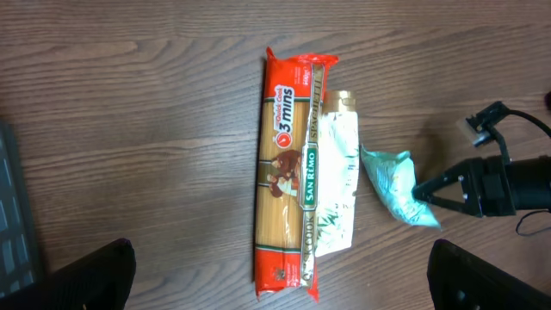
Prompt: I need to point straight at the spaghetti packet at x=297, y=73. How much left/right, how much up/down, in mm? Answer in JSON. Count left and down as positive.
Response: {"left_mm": -25, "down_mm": -13}

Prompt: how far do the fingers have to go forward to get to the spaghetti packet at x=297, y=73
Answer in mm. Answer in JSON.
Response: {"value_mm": 272}

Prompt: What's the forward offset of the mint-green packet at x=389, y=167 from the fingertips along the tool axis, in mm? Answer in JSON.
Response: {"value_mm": 252}

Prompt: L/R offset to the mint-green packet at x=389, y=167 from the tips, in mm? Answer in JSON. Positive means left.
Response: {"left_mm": -148}

